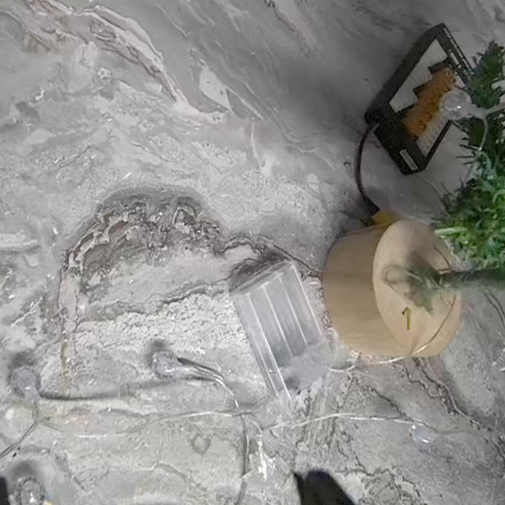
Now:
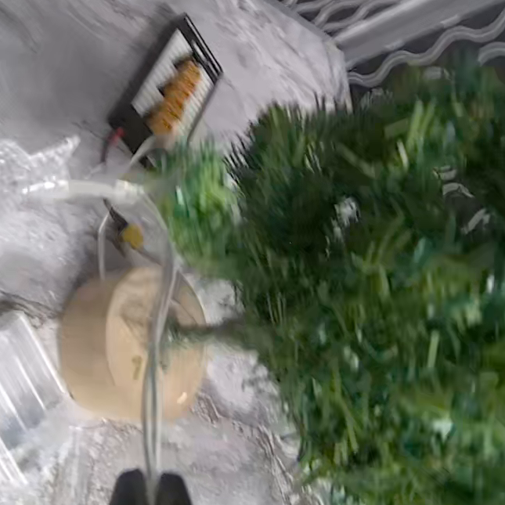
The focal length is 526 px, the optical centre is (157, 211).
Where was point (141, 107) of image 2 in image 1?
[397, 107]
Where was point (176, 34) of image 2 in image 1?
[433, 43]
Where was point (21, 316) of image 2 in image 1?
[292, 265]
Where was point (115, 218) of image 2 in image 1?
[366, 202]
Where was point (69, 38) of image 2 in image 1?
[335, 46]
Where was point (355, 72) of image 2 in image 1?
out of view
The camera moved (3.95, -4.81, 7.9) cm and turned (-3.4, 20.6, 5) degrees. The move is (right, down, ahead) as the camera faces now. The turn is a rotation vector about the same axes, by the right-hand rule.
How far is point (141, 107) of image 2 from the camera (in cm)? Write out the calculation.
Same point in image 1: (397, 107)
Lens distortion: small, but non-square pixels can throw off triangulation
Estimated depth: about 42.8 cm
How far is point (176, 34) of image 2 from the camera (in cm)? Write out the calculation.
Same point in image 1: (433, 43)
Lens distortion: small, but non-square pixels can throw off triangulation
Estimated depth: about 47.2 cm
